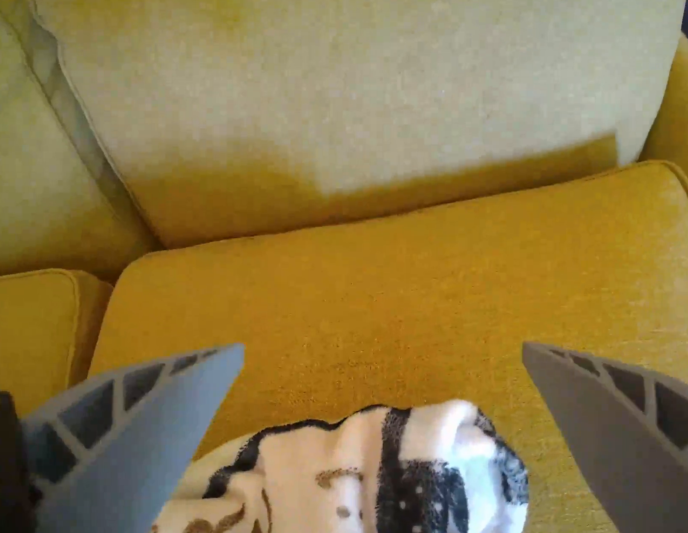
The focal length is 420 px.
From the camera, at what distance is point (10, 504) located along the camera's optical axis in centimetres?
4.9

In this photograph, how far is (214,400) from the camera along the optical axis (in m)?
0.101

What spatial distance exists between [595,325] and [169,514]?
11.54 inches

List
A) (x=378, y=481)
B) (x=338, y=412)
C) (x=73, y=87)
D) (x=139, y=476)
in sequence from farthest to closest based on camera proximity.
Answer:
(x=73, y=87) → (x=338, y=412) → (x=378, y=481) → (x=139, y=476)

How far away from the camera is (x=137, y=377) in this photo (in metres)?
0.086

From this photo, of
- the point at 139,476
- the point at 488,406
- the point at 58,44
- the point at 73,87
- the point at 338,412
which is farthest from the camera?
the point at 73,87

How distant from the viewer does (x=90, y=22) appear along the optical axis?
337mm

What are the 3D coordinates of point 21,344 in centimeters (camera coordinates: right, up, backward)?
(-34.1, -8.4, -41.6)

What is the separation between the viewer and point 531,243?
1.032ft

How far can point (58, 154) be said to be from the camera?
44.6 cm

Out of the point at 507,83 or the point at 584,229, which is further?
the point at 507,83

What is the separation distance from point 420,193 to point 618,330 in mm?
215

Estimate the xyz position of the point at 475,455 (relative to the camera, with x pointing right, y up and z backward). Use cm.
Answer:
(6.4, -9.5, -20.0)

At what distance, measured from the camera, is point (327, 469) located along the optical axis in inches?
7.51

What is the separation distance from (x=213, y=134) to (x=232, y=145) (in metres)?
0.021

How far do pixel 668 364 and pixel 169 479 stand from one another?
304mm

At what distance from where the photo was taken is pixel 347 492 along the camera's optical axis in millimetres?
181

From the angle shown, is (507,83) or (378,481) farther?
(507,83)

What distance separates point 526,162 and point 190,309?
13.61 inches

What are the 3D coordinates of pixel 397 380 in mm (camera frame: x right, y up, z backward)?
(37, -81, -293)

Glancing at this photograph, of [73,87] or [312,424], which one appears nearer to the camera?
[312,424]

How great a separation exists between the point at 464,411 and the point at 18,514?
0.641 feet

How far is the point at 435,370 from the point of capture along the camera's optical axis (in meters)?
0.289
